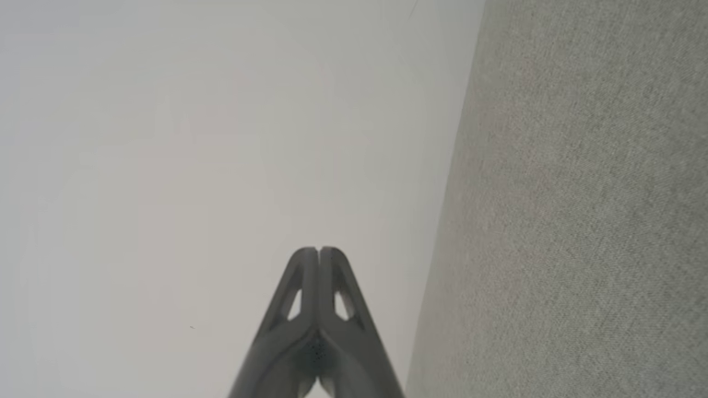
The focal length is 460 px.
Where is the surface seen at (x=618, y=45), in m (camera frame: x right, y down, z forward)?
(0.106, -0.062, 0.189)

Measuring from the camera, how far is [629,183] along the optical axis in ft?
0.603

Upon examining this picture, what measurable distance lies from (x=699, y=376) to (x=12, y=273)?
66.2cm

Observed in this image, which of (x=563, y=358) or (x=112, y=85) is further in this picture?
(x=112, y=85)

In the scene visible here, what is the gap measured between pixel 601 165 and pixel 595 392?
0.317 feet

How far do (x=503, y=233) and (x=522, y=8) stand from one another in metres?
0.136

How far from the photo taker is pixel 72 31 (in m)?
0.425

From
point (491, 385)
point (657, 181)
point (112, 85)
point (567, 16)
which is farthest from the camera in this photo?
point (112, 85)

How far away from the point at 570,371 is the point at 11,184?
56.5 cm

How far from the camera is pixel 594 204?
204mm

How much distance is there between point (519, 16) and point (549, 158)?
9.6 cm

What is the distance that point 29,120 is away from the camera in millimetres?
454

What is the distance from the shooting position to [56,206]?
507 millimetres

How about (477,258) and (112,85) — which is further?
(112,85)

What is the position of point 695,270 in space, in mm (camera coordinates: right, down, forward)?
(111, 23, 156)

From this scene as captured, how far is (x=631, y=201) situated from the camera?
18.3cm

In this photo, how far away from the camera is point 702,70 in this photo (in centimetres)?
15.2

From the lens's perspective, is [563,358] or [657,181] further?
[563,358]

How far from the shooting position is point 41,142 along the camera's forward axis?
0.467m

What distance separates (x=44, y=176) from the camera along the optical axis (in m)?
0.487

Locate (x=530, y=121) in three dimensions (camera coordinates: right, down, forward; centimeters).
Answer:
(9.8, -4.3, 26.1)

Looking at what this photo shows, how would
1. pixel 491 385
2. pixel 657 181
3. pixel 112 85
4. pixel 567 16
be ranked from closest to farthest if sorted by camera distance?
pixel 657 181, pixel 567 16, pixel 491 385, pixel 112 85

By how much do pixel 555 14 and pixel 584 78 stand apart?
48mm
